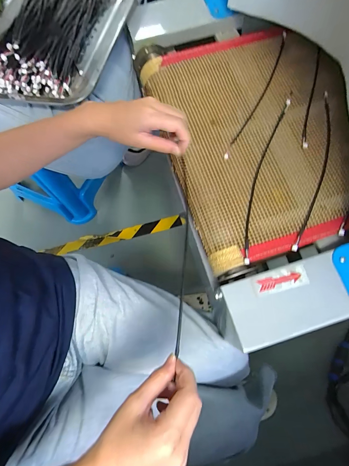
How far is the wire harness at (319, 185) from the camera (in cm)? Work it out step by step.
Endpoints: (327, 94), (294, 252)
Real span ≈ 24.3 cm
Span in pixels = √((327 − 294)² + (252 − 94)²) = 161 px
Focal length ≈ 260 px
Depth = focal length × real span ÷ span in pixels = 260 × 24.3 ÷ 161 = 39.2 cm
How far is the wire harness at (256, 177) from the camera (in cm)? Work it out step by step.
Endpoints: (286, 99), (244, 264)
Real span ≈ 25.5 cm
Span in pixels = √((286 − 244)² + (264 − 99)²) = 170 px
Depth = focal length × real span ÷ span in pixels = 260 × 25.5 ÷ 170 = 39.0 cm
